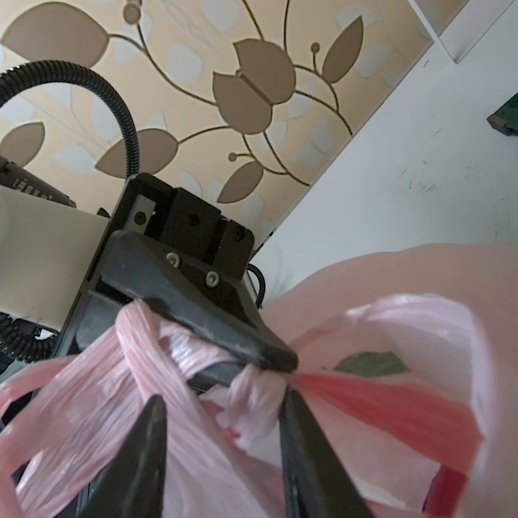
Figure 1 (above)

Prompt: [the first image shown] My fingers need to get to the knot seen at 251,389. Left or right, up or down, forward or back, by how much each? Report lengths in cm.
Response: right by 0.9 centimetres, up by 0.1 centimetres, forward by 0.6 centimetres

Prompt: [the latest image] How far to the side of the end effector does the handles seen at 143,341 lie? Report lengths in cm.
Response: left by 2.4 centimetres

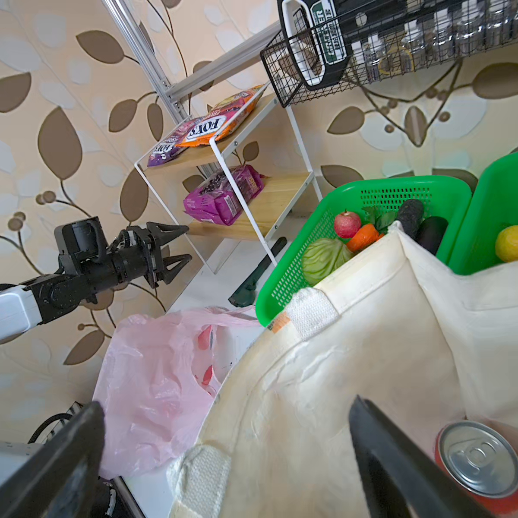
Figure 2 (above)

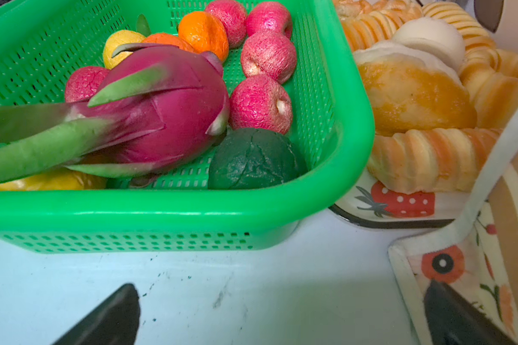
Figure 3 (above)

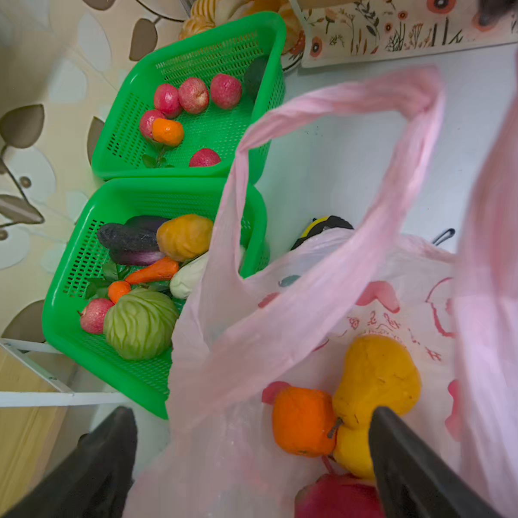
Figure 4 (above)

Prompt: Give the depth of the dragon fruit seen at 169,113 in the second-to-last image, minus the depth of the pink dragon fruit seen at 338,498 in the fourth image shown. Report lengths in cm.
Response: -4.8 centimetres

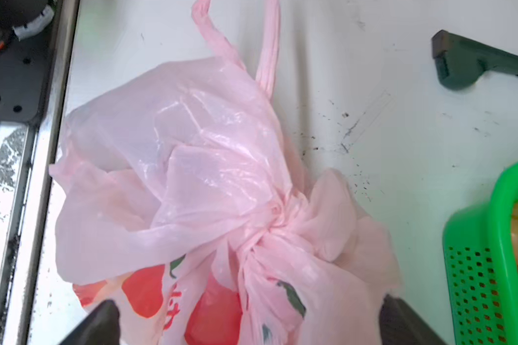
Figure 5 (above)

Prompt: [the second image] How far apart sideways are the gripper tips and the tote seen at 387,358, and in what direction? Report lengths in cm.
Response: right by 16.4 centimetres

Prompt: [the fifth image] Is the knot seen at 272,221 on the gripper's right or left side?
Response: right

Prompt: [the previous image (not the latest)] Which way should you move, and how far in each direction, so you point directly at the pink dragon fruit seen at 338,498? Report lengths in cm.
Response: right by 6.9 centimetres, down by 17.6 centimetres

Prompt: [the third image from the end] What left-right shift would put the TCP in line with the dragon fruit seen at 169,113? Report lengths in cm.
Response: left by 7.0 centimetres

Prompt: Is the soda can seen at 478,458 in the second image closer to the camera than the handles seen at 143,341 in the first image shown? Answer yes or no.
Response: no

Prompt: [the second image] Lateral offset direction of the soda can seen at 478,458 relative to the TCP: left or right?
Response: right

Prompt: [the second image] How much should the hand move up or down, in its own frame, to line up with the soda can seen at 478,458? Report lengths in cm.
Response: down by 17.1 centimetres

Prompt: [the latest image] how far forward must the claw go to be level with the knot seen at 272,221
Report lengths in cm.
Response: about 5.4 centimetres

